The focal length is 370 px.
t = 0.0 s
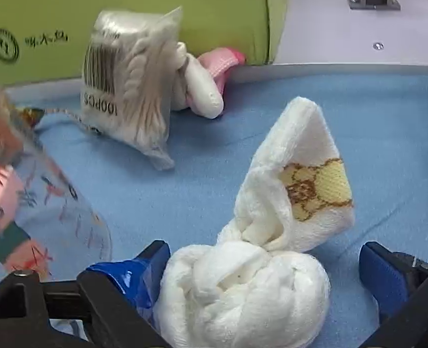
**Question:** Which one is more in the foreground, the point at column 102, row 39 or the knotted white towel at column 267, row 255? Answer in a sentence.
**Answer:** That would be the knotted white towel at column 267, row 255.

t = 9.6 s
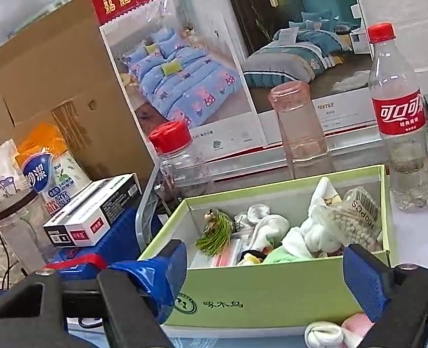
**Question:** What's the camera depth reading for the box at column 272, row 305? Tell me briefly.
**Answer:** It's roughly 36 cm from the lens.

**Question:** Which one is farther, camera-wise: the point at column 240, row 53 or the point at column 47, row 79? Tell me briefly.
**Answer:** That would be the point at column 47, row 79.

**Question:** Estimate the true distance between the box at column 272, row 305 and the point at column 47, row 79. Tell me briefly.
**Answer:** Just about 61 cm.

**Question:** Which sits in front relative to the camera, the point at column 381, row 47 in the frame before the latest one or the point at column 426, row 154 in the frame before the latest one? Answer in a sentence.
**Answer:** The point at column 426, row 154 in the frame before the latest one is nearer the lens.

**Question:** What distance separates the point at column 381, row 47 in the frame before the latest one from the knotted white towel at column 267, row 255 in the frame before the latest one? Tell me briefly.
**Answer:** Approximately 20 cm.

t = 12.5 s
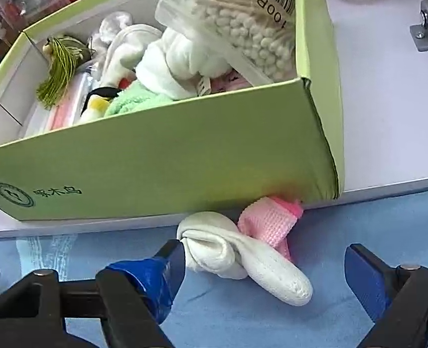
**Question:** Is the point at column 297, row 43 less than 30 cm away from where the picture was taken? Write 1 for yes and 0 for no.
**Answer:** 1

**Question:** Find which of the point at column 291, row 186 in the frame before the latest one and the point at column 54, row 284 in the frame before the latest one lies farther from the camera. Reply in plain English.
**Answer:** The point at column 291, row 186 in the frame before the latest one, I'd say.

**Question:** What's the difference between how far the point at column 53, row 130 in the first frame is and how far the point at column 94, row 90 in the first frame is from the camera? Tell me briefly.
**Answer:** It's 6 cm farther away.

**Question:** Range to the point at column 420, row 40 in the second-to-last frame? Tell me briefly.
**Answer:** Close to 47 cm.

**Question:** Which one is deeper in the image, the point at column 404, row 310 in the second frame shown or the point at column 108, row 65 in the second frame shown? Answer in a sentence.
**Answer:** I'd go with the point at column 108, row 65 in the second frame shown.

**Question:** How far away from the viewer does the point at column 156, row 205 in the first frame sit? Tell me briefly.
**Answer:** Roughly 20 cm from the viewpoint.

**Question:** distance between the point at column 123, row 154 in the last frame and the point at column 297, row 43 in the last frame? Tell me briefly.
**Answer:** 10 cm or so.

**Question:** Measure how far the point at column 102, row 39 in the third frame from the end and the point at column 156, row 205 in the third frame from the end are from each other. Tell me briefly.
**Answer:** Straight line: 10 cm.

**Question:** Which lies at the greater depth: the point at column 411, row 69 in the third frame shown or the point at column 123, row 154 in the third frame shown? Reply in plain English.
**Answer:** The point at column 411, row 69 in the third frame shown, by depth.

